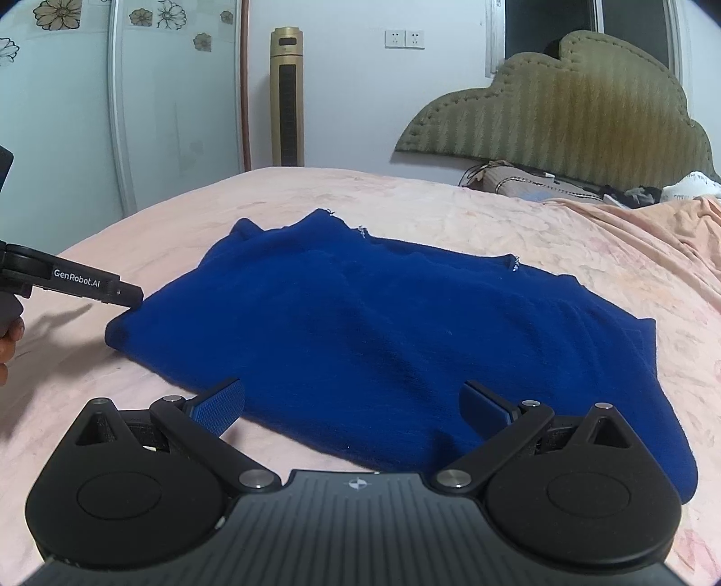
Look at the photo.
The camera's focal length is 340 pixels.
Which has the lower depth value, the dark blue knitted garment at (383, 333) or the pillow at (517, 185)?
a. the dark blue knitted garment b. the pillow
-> a. the dark blue knitted garment
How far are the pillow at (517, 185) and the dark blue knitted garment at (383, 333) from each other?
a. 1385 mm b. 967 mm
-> b. 967 mm
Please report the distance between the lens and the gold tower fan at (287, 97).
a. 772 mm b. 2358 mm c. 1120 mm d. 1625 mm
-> c. 1120 mm
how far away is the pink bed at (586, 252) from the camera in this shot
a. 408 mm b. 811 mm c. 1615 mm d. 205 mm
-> a. 408 mm
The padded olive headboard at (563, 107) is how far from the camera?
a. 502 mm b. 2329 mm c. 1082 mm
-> c. 1082 mm
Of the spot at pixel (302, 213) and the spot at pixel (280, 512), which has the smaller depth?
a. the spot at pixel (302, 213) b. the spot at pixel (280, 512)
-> b. the spot at pixel (280, 512)
